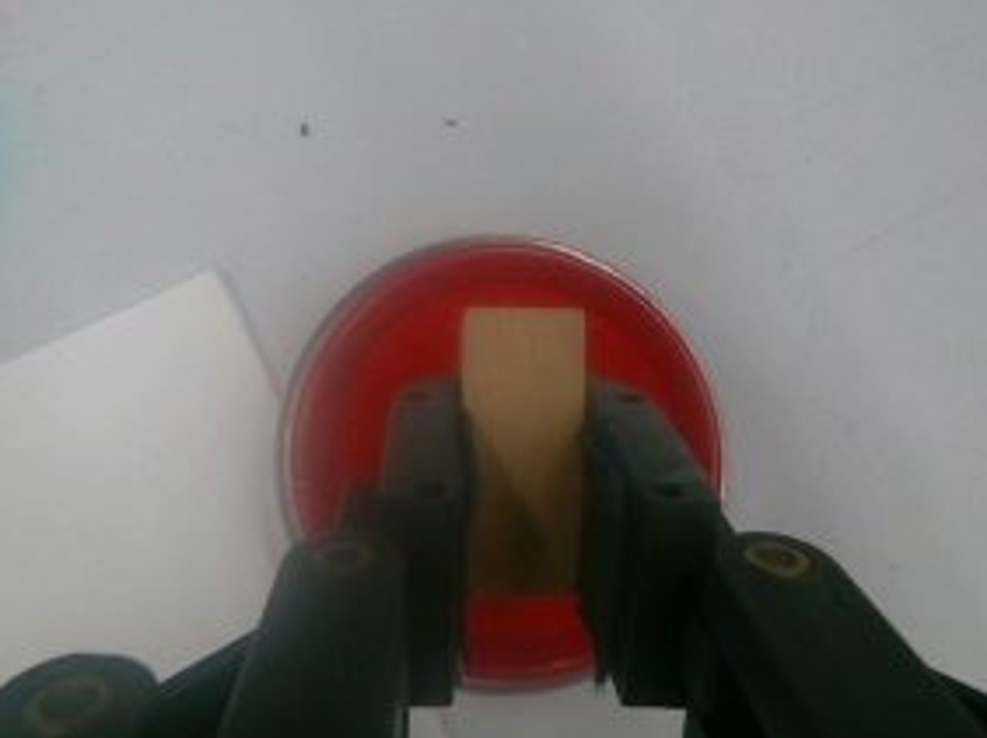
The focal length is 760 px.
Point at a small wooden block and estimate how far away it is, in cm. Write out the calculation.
Location: (519, 341)
Edges: (523, 309), (523, 592)
Span in the image = 592 - 309 = 283 px
Physical span ≈ 3.5 cm
Depth = focal length × physical span / span in the image = 760 × 3.5 / 283 = 9.4 cm
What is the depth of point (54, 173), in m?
0.143
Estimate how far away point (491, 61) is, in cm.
15.6
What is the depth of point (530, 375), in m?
0.092
